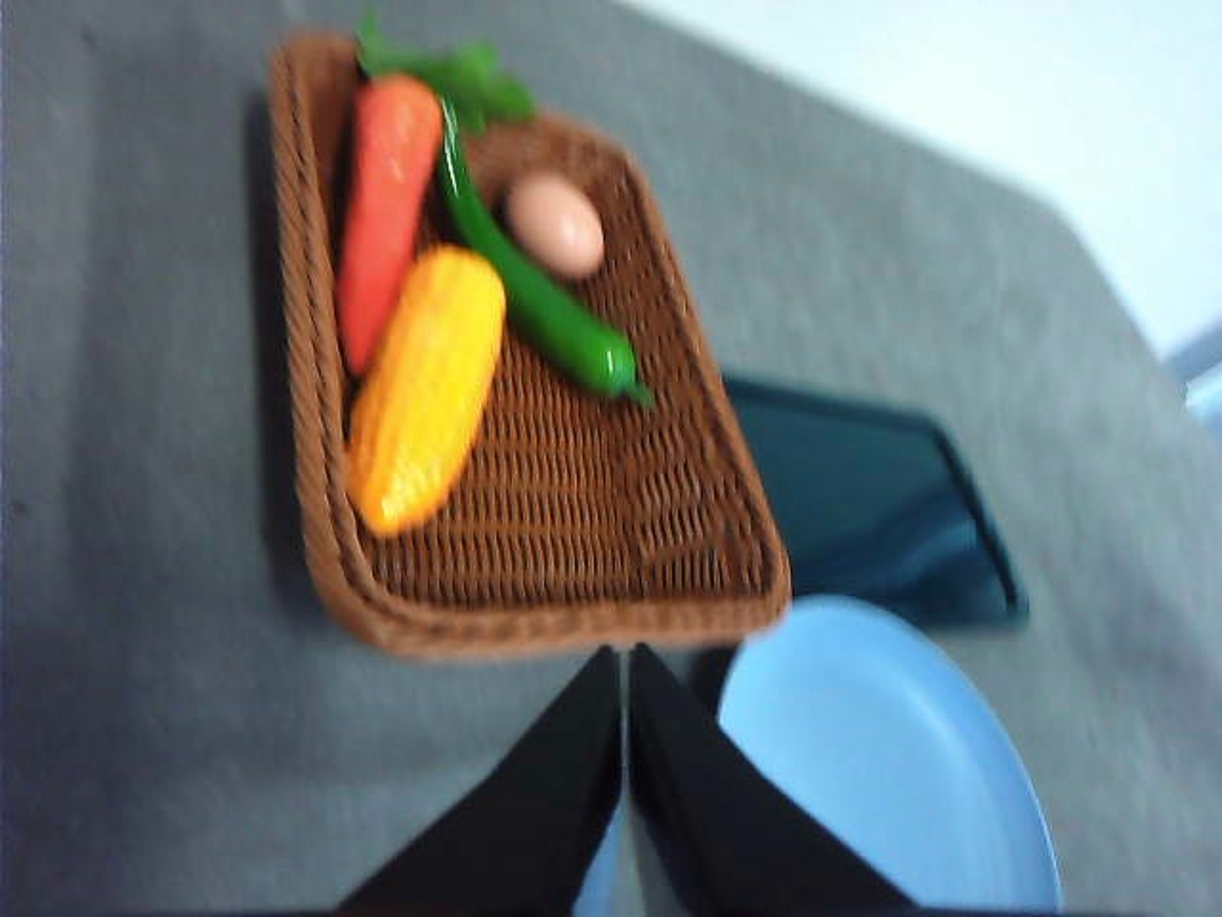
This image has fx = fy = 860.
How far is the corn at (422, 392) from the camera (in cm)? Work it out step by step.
Real size ≈ 4.4 cm
Edges: (372, 372), (480, 415)
Size in the image = sqrt((480 - 372)^2 + (415 - 372)^2) = 116 px
Distance = focal length * real size / size in the image = 860 * 4.4 / 116 = 32.6 cm
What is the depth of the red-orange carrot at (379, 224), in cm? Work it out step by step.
Real size ≈ 3.0 cm
Edges: (346, 221), (416, 228)
Size in the image = sqrt((416 - 346)^2 + (228 - 221)^2) = 70 px
Distance = focal length * real size / size in the image = 860 * 3.0 / 70 = 36.9 cm
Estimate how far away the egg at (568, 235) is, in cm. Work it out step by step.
Real size ≈ 6.2 cm
Edges: (515, 181), (598, 265)
Size in the image = sqrt((598 - 515)^2 + (265 - 181)^2) = 118 px
Distance = focal length * real size / size in the image = 860 * 6.2 / 118 = 45.2 cm
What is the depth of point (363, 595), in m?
0.26
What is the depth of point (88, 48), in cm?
40.6
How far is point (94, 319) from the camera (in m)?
0.34
